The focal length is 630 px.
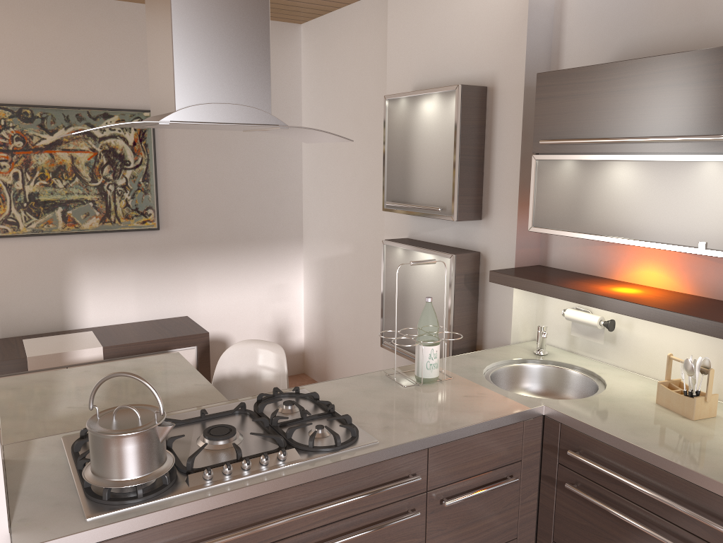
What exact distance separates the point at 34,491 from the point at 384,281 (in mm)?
2117

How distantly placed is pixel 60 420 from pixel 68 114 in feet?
7.63

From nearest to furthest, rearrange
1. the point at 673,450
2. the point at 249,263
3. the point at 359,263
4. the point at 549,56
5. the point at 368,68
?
1. the point at 673,450
2. the point at 549,56
3. the point at 368,68
4. the point at 359,263
5. the point at 249,263

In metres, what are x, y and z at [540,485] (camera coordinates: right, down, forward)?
(0.62, 0.74, 2.18)

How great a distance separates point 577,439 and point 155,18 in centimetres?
175

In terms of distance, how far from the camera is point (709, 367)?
2.01m

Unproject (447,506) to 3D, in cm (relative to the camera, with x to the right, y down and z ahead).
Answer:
(27, 74, 197)

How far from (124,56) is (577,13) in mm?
2860

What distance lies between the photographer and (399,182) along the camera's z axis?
10.5ft

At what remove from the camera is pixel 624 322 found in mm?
2480

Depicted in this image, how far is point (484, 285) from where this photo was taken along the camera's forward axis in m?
2.95

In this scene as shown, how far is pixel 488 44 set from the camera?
2.79 meters

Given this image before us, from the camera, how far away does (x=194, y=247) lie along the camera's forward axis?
14.7 feet

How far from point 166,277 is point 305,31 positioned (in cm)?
205

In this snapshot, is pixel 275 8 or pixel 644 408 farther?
pixel 275 8

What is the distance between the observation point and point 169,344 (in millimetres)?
3948

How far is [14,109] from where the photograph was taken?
377cm

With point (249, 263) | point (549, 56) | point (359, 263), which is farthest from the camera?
point (249, 263)

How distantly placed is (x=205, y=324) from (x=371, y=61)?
2207 mm

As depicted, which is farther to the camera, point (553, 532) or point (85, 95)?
point (85, 95)

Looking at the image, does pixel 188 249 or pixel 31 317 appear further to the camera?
pixel 188 249

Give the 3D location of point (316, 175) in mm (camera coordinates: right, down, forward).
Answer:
(-331, -707, 4630)

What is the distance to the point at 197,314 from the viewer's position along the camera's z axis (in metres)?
4.57
